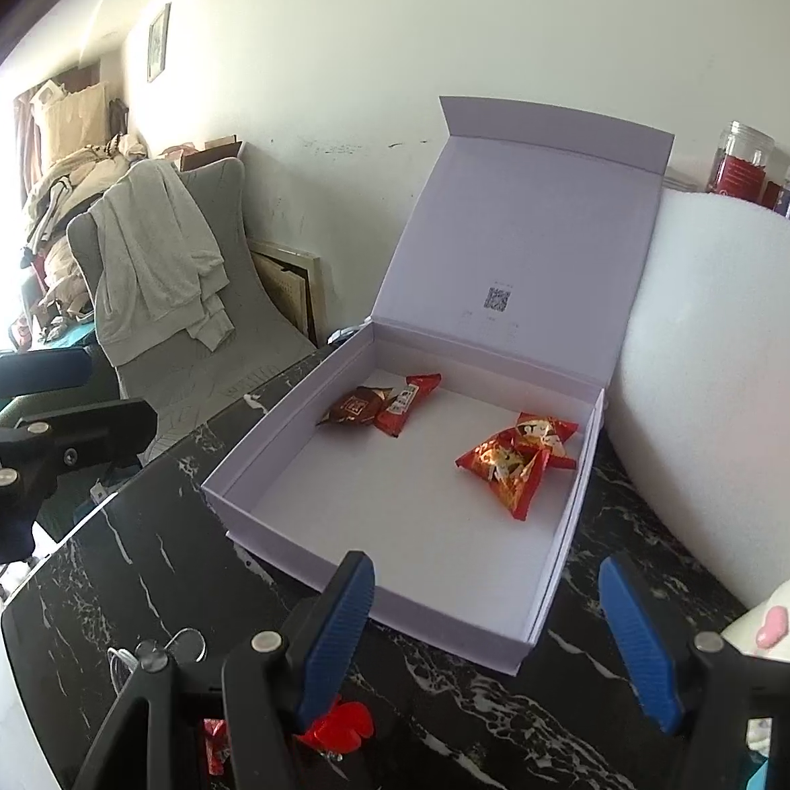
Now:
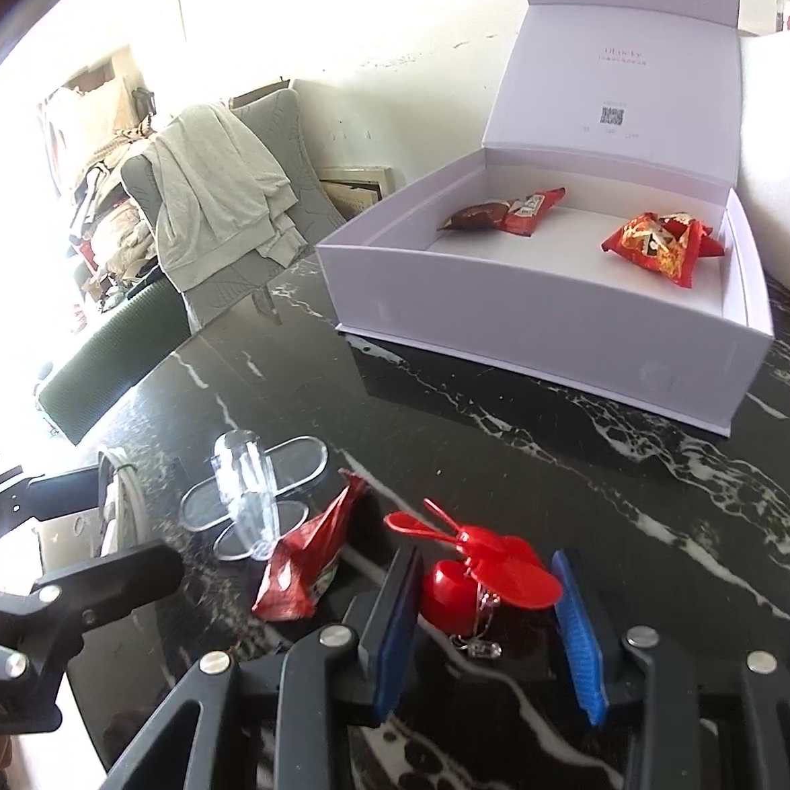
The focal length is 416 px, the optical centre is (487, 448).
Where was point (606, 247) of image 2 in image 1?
[459, 464]
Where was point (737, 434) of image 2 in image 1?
[526, 671]
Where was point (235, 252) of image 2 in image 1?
[166, 330]
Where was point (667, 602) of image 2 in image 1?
out of view
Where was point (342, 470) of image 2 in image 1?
hidden
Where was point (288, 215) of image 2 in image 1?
[219, 296]
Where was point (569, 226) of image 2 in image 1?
[438, 421]
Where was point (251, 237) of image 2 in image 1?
[182, 316]
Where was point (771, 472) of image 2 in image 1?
[546, 704]
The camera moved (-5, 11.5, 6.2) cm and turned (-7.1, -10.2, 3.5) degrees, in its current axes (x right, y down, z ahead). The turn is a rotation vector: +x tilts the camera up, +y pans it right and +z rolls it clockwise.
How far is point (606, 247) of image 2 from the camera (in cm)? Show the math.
Same point in image 1: (459, 464)
Lens distortion: too large to triangulate
Estimated depth ≈ 26.6 cm
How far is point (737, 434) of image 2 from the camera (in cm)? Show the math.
Same point in image 1: (526, 671)
Lens distortion: too large to triangulate
Estimated depth ≈ 17.8 cm
